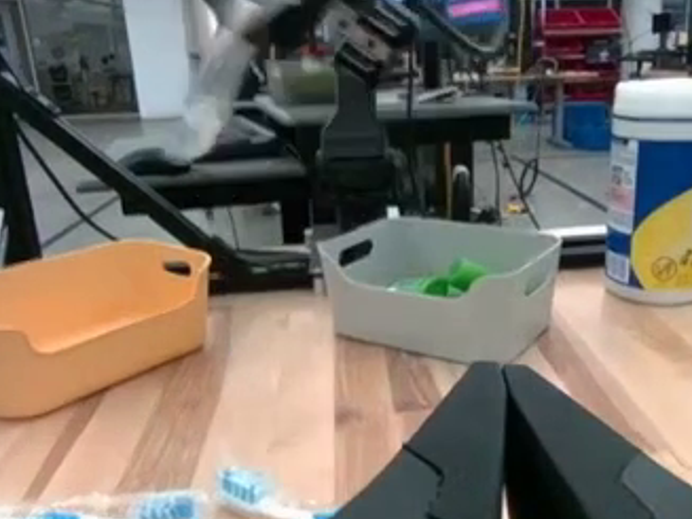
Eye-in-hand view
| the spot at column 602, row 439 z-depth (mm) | 73 |
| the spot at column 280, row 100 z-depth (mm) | 1456 |
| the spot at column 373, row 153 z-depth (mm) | 727 |
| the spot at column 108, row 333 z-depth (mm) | 552 |
